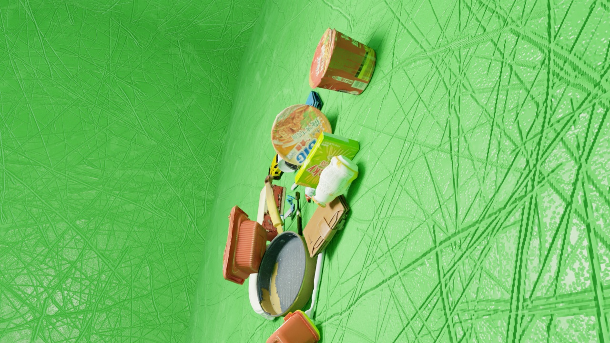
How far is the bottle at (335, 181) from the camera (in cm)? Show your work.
Endpoints: (350, 159), (317, 204)
Actual size ≈ 11.2 cm
Size in pixels = √((350 - 317)² + (204 - 159)²) = 56 px
Focal length ≈ 440 px
Depth = focal length × actual size / size in pixels = 440 × 11.2 / 56 = 88.0 cm
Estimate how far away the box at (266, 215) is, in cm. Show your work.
Endpoints: (275, 184), (268, 241)
Actual size ≈ 17.5 cm
Size in pixels = √((275 - 268)² + (241 - 184)²) = 57 px
Depth = focal length × actual size / size in pixels = 440 × 17.5 / 57 = 135.1 cm
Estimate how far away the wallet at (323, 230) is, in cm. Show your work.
Endpoints: (345, 199), (307, 247)
Actual size ≈ 12.9 cm
Size in pixels = √((345 - 307)² + (247 - 199)²) = 61 px
Depth = focal length × actual size / size in pixels = 440 × 12.9 / 61 = 93.0 cm
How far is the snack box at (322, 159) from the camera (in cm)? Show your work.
Endpoints: (342, 137), (311, 188)
Actual size ≈ 13.0 cm
Size in pixels = √((342 - 311)² + (188 - 137)²) = 60 px
Depth = focal length × actual size / size in pixels = 440 × 13.0 / 60 = 95.3 cm
